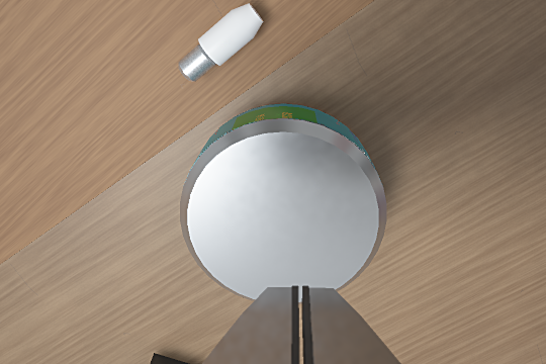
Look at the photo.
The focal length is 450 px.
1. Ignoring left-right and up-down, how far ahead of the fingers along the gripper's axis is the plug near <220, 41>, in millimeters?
The plug near <220, 41>: 74 mm.
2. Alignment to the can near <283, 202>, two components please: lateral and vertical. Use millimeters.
About 6 mm to the left and 7 mm up.
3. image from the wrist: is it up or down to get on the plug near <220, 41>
Up, in the image.
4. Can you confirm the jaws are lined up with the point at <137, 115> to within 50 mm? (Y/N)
N
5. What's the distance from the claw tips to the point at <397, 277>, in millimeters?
About 119 mm from the point at <397, 277>.
